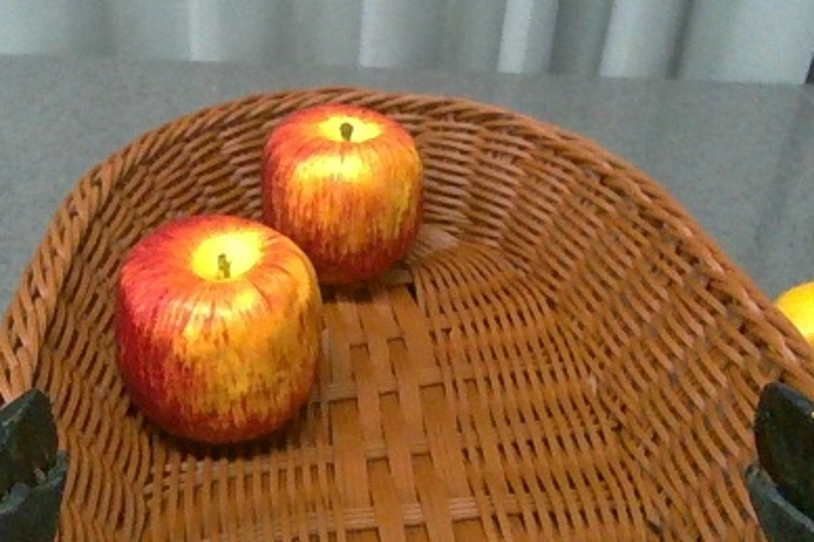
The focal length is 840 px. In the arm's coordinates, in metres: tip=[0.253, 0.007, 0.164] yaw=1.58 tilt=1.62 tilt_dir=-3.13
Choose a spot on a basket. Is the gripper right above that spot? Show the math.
Basket: at (499, 515)
Going straight down, the gripper lands: below the image
Offset right in the image ≈ 0.054 m
Offset up in the image ≈ 0.109 m
Image right, in the arm's axes = (cos(yaw), sin(yaw)) = (cos(1.58), sin(1.58)) = (-0.009, 1.000)
Image up, in the arm's axes = (-sin(yaw), cos(yaw)) = (-1.000, -0.009)
Move = offset right × image right + offset up × image up = 0.054 × (-0.009, 1.000) + 0.109 × (-1.000, -0.009) = (-0.109, 0.053) m
Target = tip + move = (0.253, 0.007) + (-0.109, 0.053) = (0.144, 0.060) m
Distance to move = √((-0.109)² + 0.053²) = 0.121 m
Lined up (within 0.02 m)? 0.121 ≥ 0.02, so no
